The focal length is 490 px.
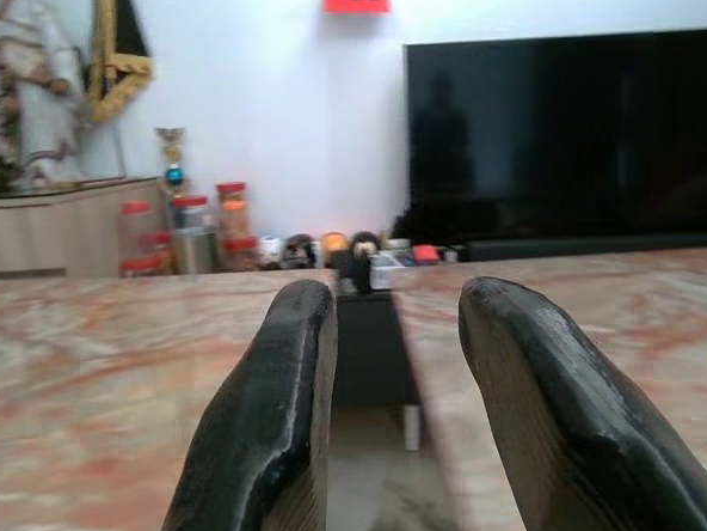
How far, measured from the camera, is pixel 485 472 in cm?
33.6

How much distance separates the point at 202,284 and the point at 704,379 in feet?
2.462

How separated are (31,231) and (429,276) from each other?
865 mm

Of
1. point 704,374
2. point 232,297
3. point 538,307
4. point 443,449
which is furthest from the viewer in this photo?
point 232,297

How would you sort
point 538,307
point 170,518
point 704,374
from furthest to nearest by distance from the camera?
point 704,374 > point 538,307 > point 170,518

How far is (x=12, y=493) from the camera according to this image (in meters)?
0.347

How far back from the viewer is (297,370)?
6.6cm

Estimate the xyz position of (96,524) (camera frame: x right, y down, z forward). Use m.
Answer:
(-0.166, 0.167, 0.311)

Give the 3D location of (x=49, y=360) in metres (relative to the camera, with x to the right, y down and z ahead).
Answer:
(-0.362, 0.113, 0.571)

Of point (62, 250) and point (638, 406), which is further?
point (62, 250)

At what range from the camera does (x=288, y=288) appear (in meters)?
0.098

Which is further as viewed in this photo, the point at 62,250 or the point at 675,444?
the point at 62,250

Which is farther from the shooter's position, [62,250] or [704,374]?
[62,250]

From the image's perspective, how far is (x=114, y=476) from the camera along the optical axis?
0.357m

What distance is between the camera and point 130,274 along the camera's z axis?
1285mm

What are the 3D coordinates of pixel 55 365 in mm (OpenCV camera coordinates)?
(-347, 116, 559)

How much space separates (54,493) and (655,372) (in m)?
0.516

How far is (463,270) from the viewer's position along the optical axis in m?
0.887

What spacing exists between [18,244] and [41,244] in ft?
0.168

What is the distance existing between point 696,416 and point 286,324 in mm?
435

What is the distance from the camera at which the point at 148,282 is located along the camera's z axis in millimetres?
913

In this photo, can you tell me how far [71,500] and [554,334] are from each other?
14.95 inches

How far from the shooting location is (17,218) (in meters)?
1.040
